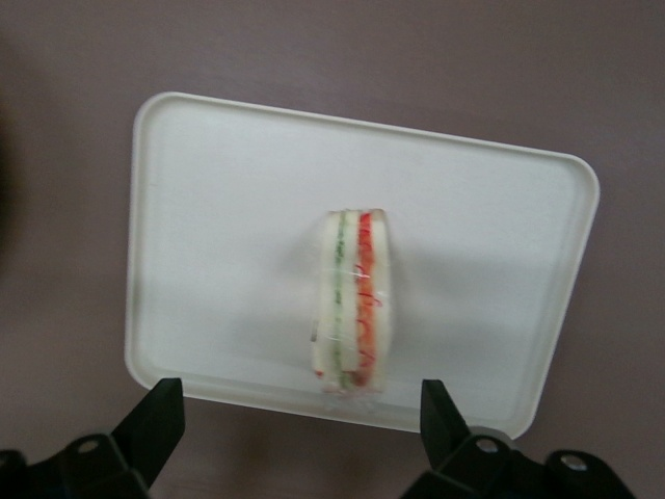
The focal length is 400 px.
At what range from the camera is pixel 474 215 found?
341 millimetres

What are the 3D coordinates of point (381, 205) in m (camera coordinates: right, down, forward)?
(0.039, -0.042, 0.341)

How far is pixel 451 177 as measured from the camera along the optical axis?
0.334m

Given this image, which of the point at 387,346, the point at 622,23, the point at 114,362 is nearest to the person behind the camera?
the point at 387,346

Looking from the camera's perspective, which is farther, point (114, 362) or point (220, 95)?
point (114, 362)

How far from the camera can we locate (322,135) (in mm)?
330

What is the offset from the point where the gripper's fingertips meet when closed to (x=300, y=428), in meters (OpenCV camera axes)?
(-0.022, 0.117, 0.229)

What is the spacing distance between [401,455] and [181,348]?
23.7 cm

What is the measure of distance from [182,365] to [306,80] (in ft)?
0.914

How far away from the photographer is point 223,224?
34.9 cm

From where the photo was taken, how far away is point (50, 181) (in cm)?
34.7

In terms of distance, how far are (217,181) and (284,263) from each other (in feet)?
0.295

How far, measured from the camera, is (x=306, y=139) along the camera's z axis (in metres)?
0.332

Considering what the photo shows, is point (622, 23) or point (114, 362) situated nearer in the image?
point (622, 23)

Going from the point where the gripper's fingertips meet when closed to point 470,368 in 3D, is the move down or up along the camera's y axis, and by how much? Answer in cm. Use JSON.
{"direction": "down", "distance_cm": 5.2}

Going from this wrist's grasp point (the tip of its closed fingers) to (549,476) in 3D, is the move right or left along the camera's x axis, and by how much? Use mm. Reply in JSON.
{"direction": "right", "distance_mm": 63}

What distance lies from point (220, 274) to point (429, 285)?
185 millimetres

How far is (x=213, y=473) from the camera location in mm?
406

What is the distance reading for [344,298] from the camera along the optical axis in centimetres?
29.1

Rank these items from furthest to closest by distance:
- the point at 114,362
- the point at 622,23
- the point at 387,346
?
the point at 114,362
the point at 622,23
the point at 387,346

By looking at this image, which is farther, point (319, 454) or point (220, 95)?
point (319, 454)

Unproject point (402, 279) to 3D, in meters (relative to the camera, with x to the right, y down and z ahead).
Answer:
(0.059, 0.021, 0.355)

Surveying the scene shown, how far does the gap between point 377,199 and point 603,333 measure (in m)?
0.237

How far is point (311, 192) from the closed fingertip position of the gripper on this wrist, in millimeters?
206

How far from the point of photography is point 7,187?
34.9 cm

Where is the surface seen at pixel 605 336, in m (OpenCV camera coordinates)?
(0.243, 0.073, 0.361)

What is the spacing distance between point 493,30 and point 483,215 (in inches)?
5.66
